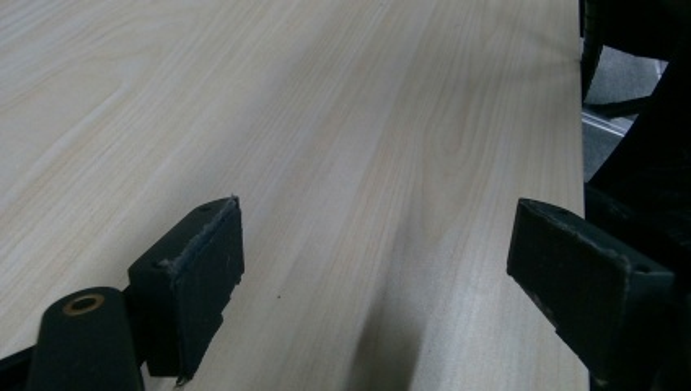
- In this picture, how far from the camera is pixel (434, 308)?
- The camera is 13.4 centimetres from pixel (434, 308).
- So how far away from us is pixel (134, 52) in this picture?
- The camera is 17.8 centimetres from pixel (134, 52).
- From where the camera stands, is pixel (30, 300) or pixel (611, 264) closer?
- Pixel (611, 264) is closer to the camera.
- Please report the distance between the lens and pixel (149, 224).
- Its depth is about 13.4 centimetres.
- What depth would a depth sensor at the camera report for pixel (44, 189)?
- 13.4 centimetres.
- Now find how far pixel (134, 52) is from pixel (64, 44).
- That's roughly 3.2 centimetres.
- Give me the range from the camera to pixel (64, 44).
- Looks like 17.4 centimetres.
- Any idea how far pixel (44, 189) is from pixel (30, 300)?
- I'd say 4.3 centimetres.
